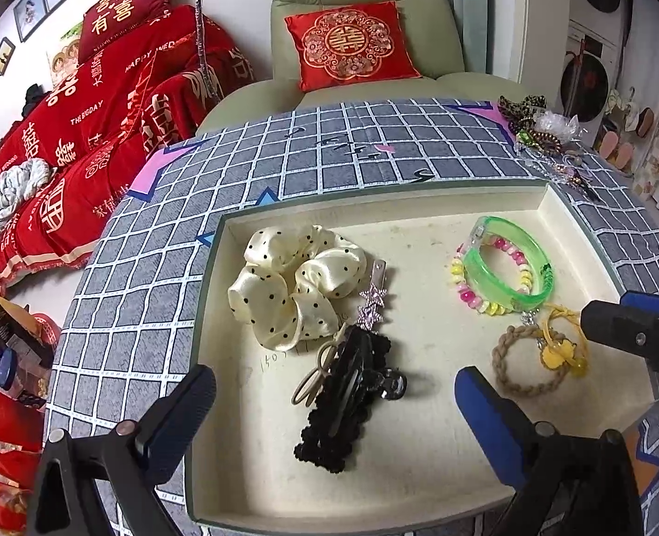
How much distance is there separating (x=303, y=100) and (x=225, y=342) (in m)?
0.842

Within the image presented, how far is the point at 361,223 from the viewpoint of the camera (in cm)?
22.8

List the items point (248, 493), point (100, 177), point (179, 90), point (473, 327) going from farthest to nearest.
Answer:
1. point (100, 177)
2. point (179, 90)
3. point (473, 327)
4. point (248, 493)

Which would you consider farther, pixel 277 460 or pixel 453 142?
pixel 453 142

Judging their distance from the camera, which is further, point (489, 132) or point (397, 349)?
point (489, 132)

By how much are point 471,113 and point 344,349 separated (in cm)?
42.5

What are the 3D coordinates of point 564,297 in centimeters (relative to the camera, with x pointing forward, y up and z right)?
(16.4, -2.0, 18.0)

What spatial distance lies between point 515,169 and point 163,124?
2.994 feet

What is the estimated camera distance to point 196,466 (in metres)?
0.109

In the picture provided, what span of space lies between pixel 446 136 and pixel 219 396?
368 millimetres

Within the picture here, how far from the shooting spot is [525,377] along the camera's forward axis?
136mm

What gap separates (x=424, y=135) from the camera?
0.323m

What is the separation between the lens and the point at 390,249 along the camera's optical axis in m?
0.210

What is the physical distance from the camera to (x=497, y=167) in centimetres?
26.9

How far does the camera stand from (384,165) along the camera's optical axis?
28.6 cm

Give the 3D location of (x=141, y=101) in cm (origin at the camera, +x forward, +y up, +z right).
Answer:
(72.2, 60.1, -66.4)

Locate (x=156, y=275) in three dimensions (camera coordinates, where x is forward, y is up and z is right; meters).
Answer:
(0.236, -0.005, -0.163)

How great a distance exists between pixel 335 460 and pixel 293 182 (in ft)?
0.827

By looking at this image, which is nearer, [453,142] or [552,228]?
[552,228]

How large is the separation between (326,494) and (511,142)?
1.408 feet

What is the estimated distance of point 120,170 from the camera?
797mm

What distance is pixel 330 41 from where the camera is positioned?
0.754 metres

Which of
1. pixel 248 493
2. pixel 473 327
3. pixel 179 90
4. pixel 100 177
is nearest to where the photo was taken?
pixel 248 493
